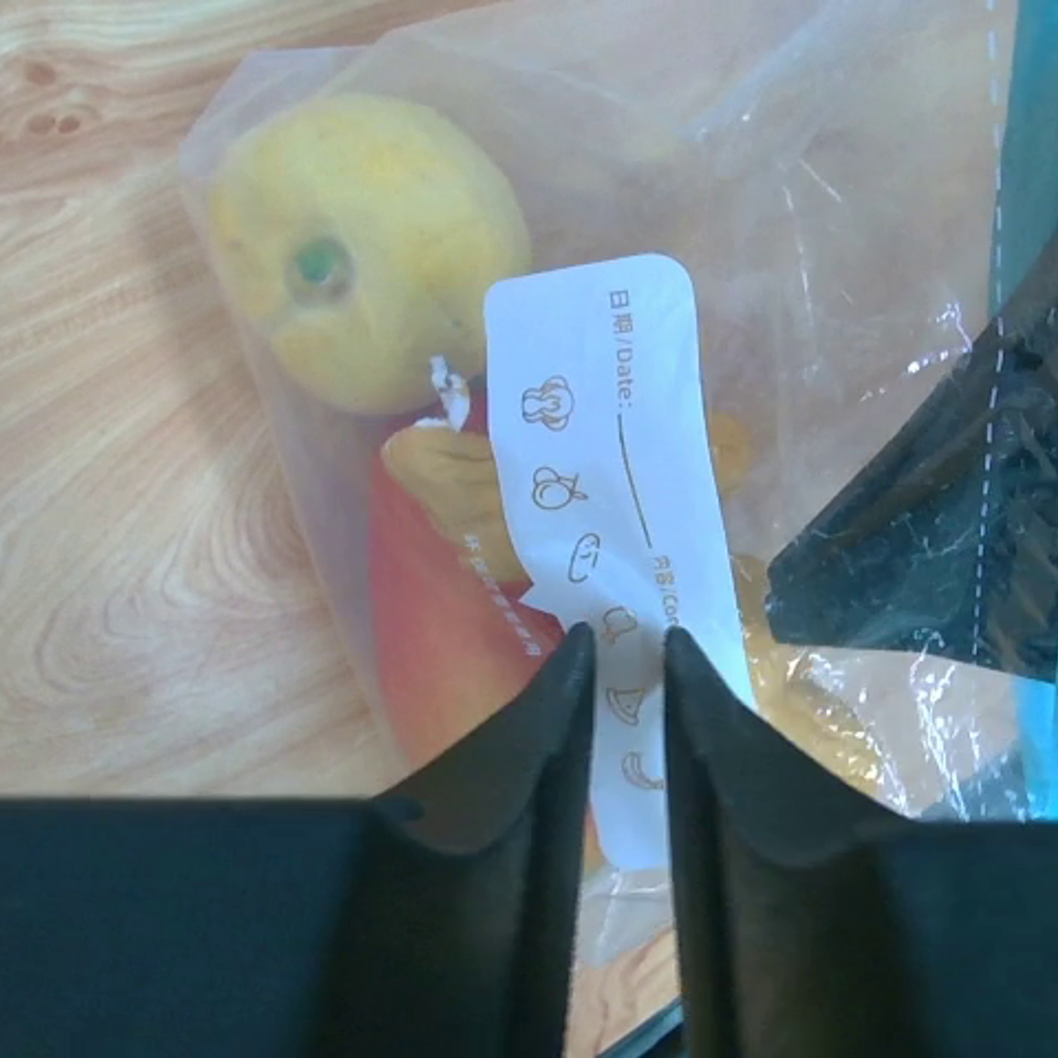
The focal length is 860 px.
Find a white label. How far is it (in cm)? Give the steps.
Position in the image: (598, 428)
Endpoints: (531, 578), (725, 550)
Span in the image = √((725 − 531)² + (578 − 550)²) = 196 px
True span ≈ 3.2 cm
Distance = focal length × true span / span in the image = 860 × 3.2 / 196 = 14.0 cm
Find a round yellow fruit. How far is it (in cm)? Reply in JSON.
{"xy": [366, 225], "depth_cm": 17.4}
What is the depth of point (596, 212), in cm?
22.8
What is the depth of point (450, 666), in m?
0.162
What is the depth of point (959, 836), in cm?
3.3
